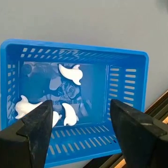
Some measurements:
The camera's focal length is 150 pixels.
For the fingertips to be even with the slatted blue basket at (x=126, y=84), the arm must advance 0.084 metres.
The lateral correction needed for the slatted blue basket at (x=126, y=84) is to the right.
